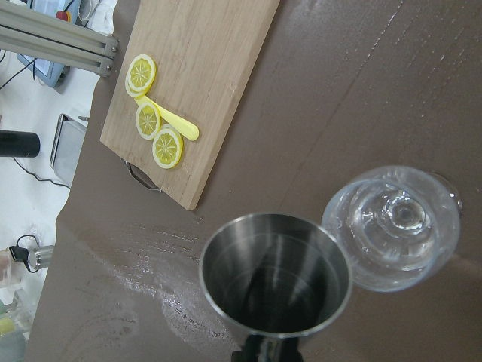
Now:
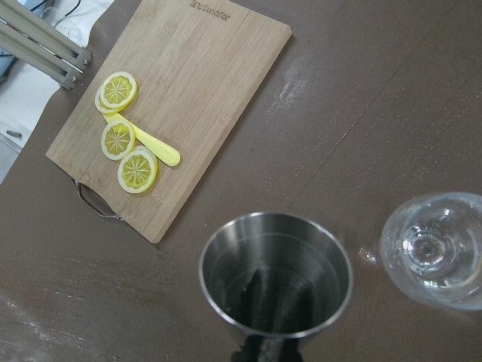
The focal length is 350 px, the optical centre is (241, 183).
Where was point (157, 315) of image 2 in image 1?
hidden
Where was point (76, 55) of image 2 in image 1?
[104, 45]
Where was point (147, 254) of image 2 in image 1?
[188, 219]
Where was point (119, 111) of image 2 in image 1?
[145, 94]
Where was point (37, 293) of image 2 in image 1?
[116, 253]
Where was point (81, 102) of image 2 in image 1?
[116, 88]
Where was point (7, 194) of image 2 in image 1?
[82, 175]
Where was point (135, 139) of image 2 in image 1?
[161, 118]
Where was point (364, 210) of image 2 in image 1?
[373, 165]
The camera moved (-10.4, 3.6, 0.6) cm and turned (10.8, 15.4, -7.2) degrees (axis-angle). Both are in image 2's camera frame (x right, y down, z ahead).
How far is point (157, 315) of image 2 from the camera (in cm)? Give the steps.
Match in image 1: hidden, so can't triangulate
Estimated depth ≈ 44.6 cm
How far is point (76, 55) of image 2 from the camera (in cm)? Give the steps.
Match in image 1: (104, 45)
Lens distortion: small
Corrected for the turn = (104, 45) rotated by (-10.8, -15.4, 7.2) degrees = (11, 79)
Disparity in x = 11 - 76 = -65 px
Pixels from centre = 11 - 241 = -230 px
Depth = (focal length * move right - pixels from centre * move ahead) / disparity = (350 * (-10.4) - (-230) * 0.6) / (-65) = (-3640 - (-138)) / (-65) = -3502 / (-65) = 53.9 cm
